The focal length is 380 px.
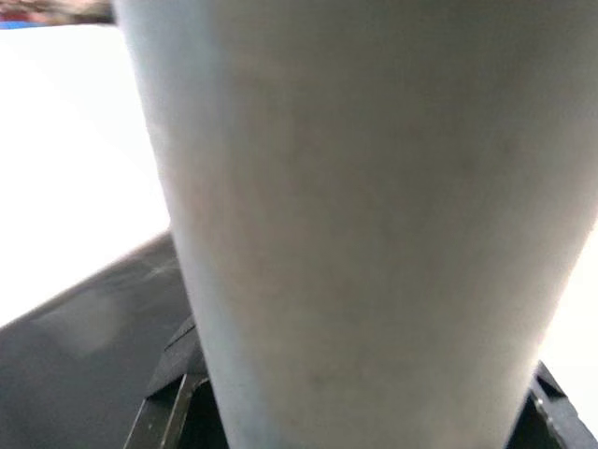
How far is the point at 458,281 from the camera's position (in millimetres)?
42

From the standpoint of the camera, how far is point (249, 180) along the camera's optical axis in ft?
0.132

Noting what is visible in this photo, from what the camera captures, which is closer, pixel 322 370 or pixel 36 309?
pixel 322 370

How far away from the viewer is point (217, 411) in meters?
0.065

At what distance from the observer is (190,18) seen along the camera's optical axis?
0.116 ft

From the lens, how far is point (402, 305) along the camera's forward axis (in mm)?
43

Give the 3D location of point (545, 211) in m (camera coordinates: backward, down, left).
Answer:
(-0.040, -0.001, -0.027)

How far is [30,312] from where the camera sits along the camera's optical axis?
9.16 inches

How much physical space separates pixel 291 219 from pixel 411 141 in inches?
0.57

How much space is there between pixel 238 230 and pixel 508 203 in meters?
0.029

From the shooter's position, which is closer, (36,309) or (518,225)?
(518,225)

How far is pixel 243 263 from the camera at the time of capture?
0.045m

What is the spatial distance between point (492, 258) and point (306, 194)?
2.2cm

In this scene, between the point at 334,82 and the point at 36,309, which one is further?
the point at 36,309

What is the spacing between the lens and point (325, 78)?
0.035m

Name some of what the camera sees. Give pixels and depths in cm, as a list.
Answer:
- leg (355,207): 3.9 cm

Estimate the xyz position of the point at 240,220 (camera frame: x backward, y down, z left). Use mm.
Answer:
(-43, 0, 7)
